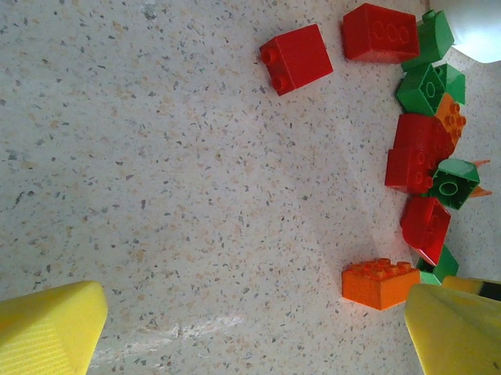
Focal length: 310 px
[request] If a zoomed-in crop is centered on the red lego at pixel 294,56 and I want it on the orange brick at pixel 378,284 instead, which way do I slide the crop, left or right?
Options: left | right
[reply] right
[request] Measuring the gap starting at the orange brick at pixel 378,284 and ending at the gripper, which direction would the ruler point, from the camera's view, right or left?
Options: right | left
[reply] left
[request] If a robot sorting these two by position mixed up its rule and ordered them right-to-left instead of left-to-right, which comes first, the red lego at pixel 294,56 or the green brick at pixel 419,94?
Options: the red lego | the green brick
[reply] the green brick
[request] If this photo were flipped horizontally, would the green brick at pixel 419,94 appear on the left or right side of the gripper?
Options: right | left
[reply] left
